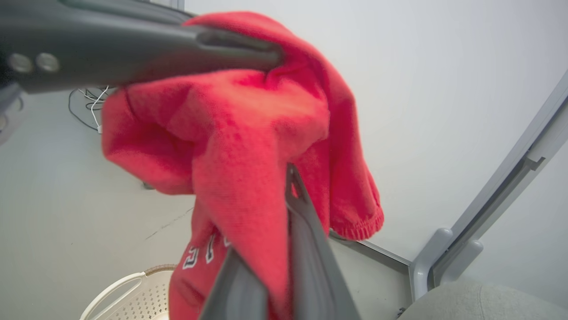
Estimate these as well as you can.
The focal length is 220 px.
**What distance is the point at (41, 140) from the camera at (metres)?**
0.920 m

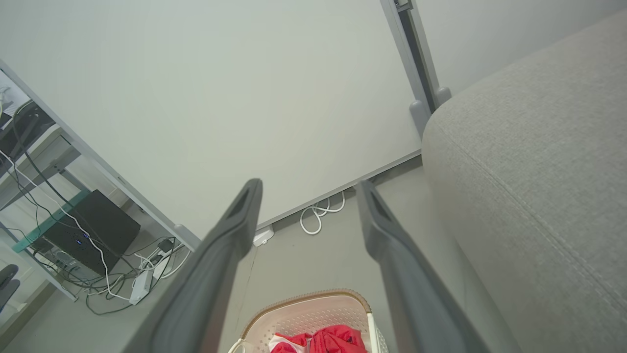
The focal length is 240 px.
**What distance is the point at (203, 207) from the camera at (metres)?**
0.890 m

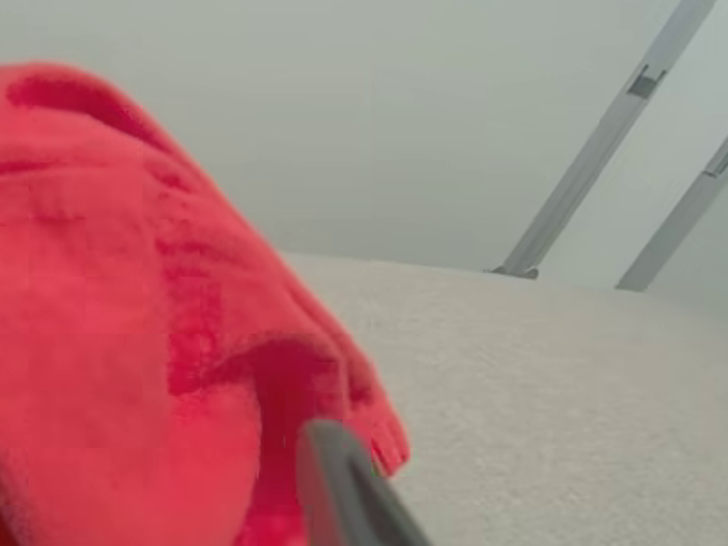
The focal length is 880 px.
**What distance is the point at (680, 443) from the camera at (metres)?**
0.438 m

